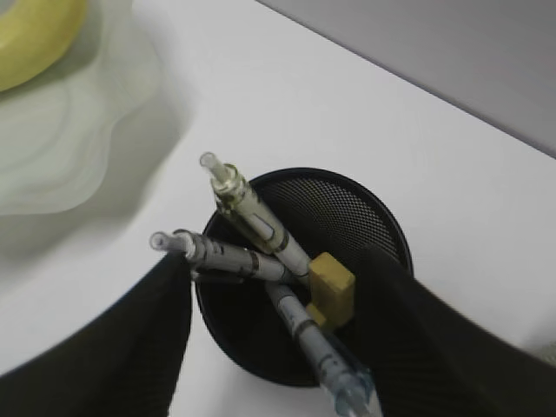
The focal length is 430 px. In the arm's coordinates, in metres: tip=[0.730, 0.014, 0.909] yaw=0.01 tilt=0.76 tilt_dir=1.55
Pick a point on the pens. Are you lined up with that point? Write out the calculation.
Pens: pixel (251, 216)
Going straight down, the gripper lands at: (268, 300)
Gap right in the image ≈ -0.008 m
Gap up in the image ≈ 0.027 m
Image right, in the arm's axes = (cos(yaw), sin(yaw)) = (cos(0.01), sin(0.01)) = (1.000, 0.010)
Image up, in the arm's axes = (-sin(yaw), cos(yaw)) = (-0.010, 1.000)
Move = gap right × image right + gap up × image up = -0.008 × (1.000, 0.010) + 0.027 × (-0.010, 1.000) = (-0.008, 0.027) m
Target = tip + move = (0.730, 0.014) + (-0.008, 0.027) = (0.722, 0.041) m
Distance to move = √((-0.008)² + 0.027²) = 0.028 m
Lined up (within 0.02 m)? 0.028 ≥ 0.02, so no
